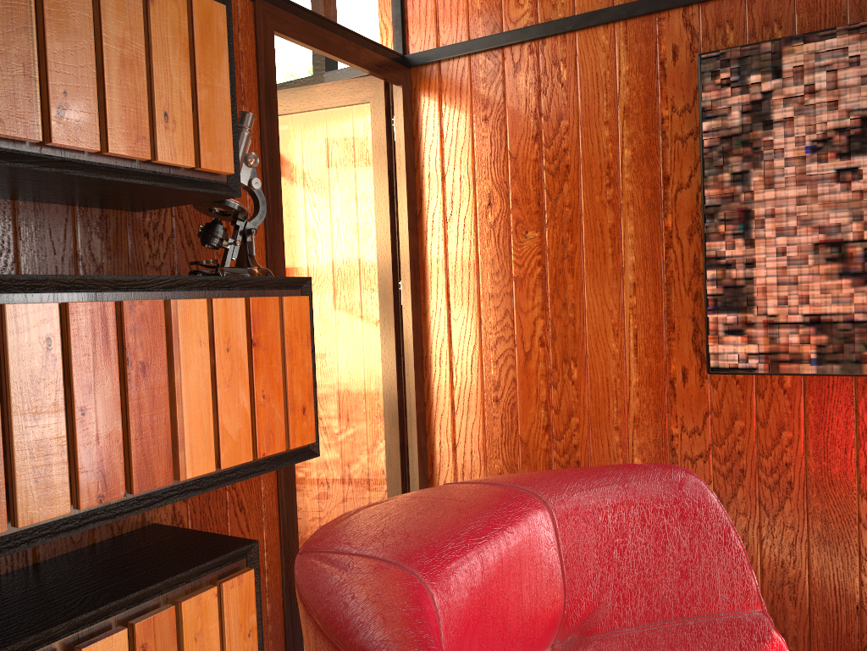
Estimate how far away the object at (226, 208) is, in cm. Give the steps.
Endpoints: (242, 110), (242, 276)
Physical span ≈ 34.1 cm
Span in pixels = 276 - 110 = 166 px
Focal length ≈ 750 px
Depth = focal length * physical span / span in pixels = 750 * 34.1 / 166 = 154.1 cm
